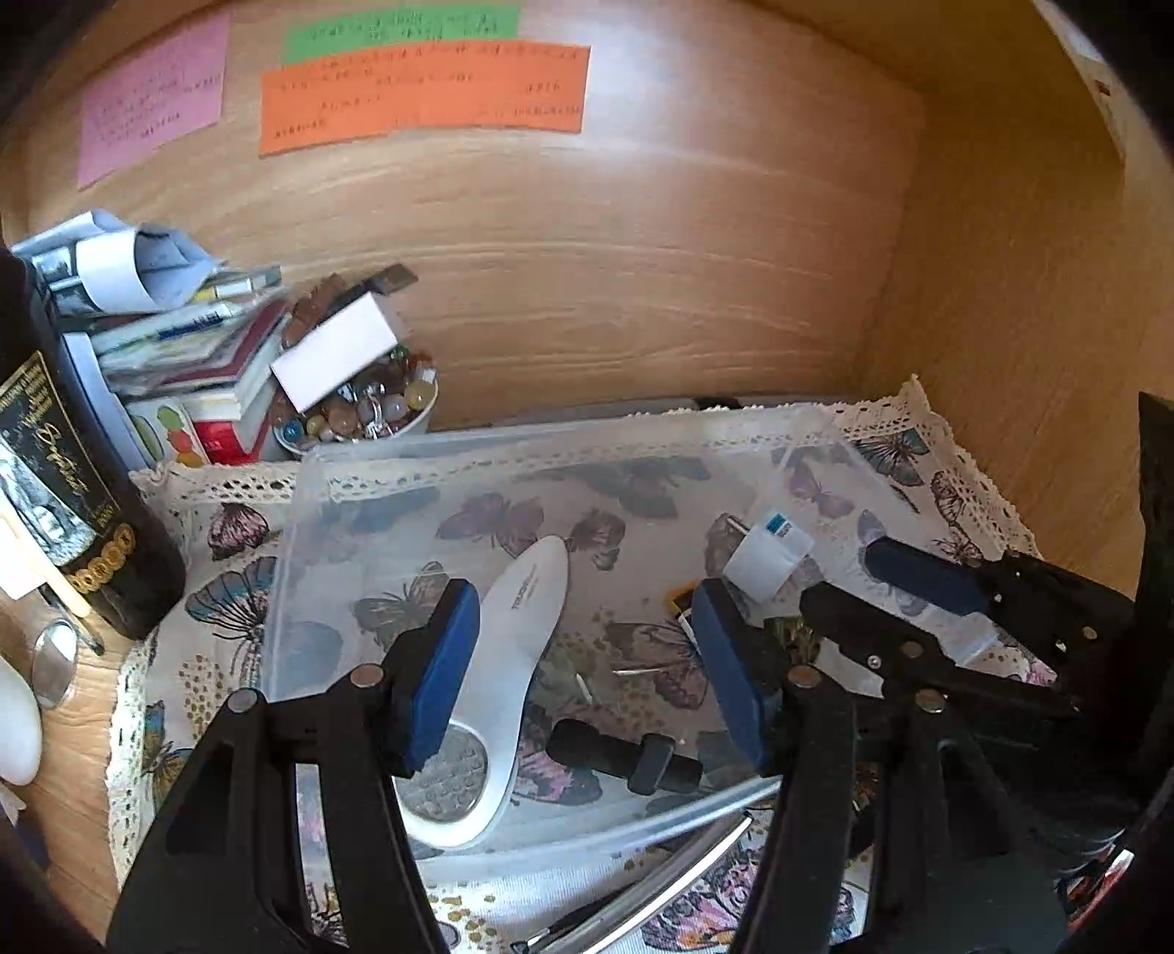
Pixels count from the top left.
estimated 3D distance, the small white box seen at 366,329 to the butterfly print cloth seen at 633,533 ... 182mm
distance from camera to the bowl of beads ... 241mm
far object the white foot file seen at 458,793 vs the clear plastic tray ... the clear plastic tray
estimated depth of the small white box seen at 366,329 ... 209mm
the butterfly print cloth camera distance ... 244mm
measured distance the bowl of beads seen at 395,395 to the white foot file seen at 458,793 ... 208mm
